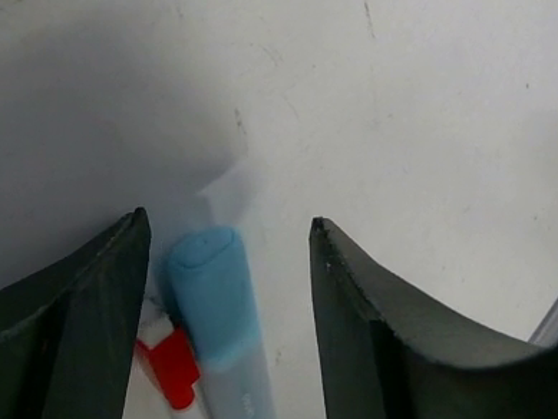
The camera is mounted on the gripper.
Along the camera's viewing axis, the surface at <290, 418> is 0.25 metres out.
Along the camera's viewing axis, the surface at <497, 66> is 0.28 metres out.
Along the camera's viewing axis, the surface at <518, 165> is 0.35 metres out.
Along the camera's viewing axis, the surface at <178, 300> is 0.17 metres out.
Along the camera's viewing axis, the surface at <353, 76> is 0.20 metres out.
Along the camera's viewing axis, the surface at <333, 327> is 0.11 metres out.
